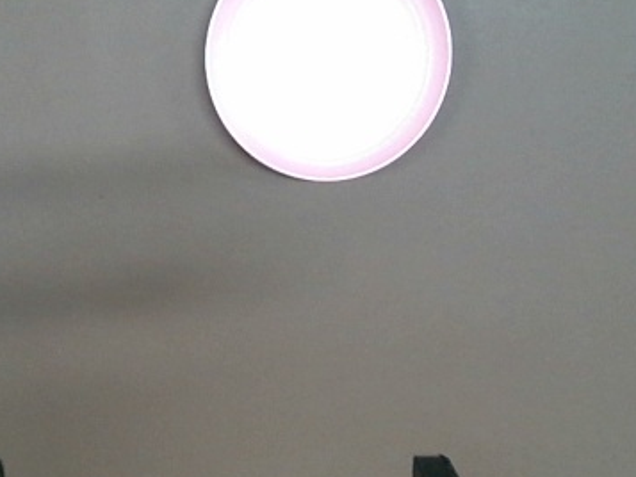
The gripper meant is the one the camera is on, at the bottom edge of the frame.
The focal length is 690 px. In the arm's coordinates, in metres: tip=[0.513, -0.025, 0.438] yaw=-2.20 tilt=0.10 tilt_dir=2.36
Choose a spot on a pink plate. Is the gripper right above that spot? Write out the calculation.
Pink plate: pixel (328, 56)
Where the gripper would land: (245, 175)
Error right in the picture ≈ 0.070 m
Error up in the picture ≈ 0.101 m
Picture right, in the arm's axes = (cos(yaw), sin(yaw)) = (cos(-2.20), sin(-2.20)) = (-0.589, -0.808)
Picture up, in the arm's axes = (-sin(yaw), cos(yaw)) = (0.808, -0.589)
Move = error right · picture right + error up · picture up = 0.070 · (-0.589, -0.808) + 0.101 · (0.808, -0.589) = (0.040, -0.116) m
Target = tip + move = (0.513, -0.025) + (0.040, -0.116) = (0.553, -0.141) m
Distance to move = √(0.040² + (-0.116)²) = 0.123 m
Lined up (within 0.02 m)? 0.123 ≥ 0.02, so no
